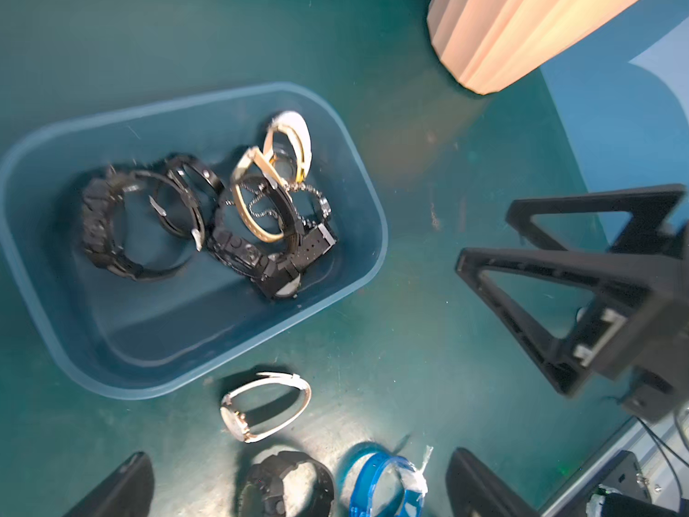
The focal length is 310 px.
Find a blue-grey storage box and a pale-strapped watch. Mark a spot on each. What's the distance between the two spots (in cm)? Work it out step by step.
Blue-grey storage box: at (132, 337), depth: about 22.9 cm
Pale-strapped watch: at (233, 417), depth: about 23.1 cm
Offset in the image plane: about 9.4 cm
Depth offset = 23.1 - 22.9 = 0.2 cm
Straight-line distance = sqrt(offset in the image plane^2 + depth offset^2) = sqrt(9.4^2 + 0.2^2) = 9.4 cm
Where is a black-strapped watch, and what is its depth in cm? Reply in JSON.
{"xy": [264, 485], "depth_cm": 21.2}
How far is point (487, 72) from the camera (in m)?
0.387
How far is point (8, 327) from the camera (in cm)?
20.6
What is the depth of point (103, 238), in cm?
20.0
